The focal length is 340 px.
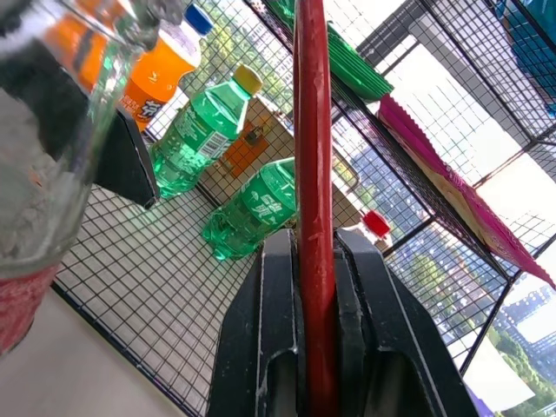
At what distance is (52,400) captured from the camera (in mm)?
163

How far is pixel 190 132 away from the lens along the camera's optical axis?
1.058 ft

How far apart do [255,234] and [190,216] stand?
8.3 cm

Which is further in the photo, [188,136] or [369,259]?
[188,136]

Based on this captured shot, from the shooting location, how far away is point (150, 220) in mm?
318

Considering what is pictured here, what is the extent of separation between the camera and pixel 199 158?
334 mm

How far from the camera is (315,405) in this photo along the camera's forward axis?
0.061m

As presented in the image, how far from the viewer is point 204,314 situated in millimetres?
289

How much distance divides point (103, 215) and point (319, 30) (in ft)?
0.823

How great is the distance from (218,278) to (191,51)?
0.227 meters

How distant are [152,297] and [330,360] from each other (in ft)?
0.722

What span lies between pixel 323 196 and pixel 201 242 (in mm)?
311

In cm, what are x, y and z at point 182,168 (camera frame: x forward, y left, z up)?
(33.6, 9.1, 3.8)

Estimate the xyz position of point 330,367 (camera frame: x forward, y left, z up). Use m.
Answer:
(0.062, -0.010, -0.029)

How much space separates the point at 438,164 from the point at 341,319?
7.21 inches

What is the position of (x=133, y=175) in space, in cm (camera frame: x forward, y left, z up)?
(13.1, 5.4, 1.2)

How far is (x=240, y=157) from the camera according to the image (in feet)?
1.499

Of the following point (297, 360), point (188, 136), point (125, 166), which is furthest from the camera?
point (188, 136)

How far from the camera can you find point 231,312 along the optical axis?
0.066m

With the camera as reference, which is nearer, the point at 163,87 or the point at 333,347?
the point at 333,347

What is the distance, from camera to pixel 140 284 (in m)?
0.252

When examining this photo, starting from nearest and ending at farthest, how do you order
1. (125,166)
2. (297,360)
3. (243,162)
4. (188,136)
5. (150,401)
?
1. (297,360)
2. (125,166)
3. (150,401)
4. (188,136)
5. (243,162)
